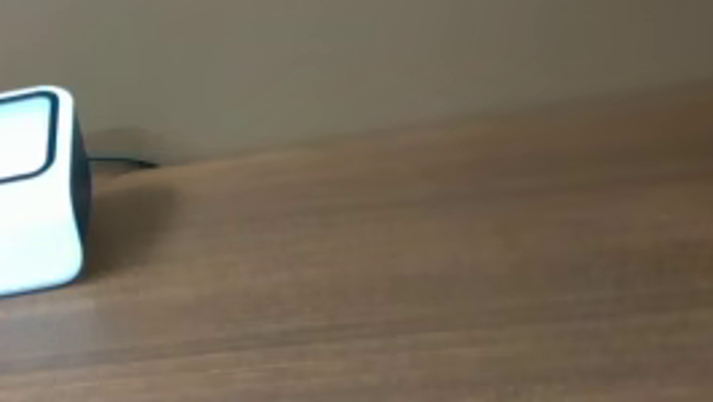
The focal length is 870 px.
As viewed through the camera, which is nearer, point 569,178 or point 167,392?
point 167,392

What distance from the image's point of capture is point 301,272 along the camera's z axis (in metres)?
0.485

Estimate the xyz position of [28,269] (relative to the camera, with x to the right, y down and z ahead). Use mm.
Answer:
(-192, 40, 487)

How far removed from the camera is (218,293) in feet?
1.558

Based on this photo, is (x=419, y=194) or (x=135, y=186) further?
(x=135, y=186)

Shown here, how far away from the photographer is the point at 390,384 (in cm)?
39.4

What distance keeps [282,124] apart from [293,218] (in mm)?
115

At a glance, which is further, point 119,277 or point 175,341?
point 119,277

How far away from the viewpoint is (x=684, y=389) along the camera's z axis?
14.79 inches

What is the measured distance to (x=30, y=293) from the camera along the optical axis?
0.496 m

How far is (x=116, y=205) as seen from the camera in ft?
1.921

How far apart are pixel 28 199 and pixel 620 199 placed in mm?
335

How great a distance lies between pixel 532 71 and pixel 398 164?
0.125 m

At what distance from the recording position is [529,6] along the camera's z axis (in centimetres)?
61.2

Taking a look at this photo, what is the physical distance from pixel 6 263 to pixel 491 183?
295 mm

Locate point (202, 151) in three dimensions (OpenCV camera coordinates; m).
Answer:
(-0.116, -0.037, 0.637)

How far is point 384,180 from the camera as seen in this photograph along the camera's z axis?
57.1 centimetres

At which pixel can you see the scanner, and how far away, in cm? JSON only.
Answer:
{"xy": [6, 194], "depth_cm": 47.8}
